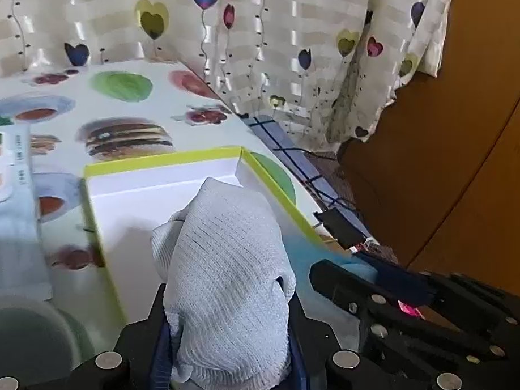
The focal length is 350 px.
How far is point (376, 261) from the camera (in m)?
0.187
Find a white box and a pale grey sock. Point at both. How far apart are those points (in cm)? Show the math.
White box: pixel (162, 187), depth ≈ 31.3 cm
Pale grey sock: pixel (225, 278), depth ≈ 9.3 cm
Offset in the image plane ≈ 6.5 cm
Depth offset = 31.3 - 9.3 = 22.0 cm
Total distance = √(offset in the image plane² + depth offset²) = √(6.5² + 22.0²) = 22.9 cm
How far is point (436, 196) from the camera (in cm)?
82.2
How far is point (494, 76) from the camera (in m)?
0.604
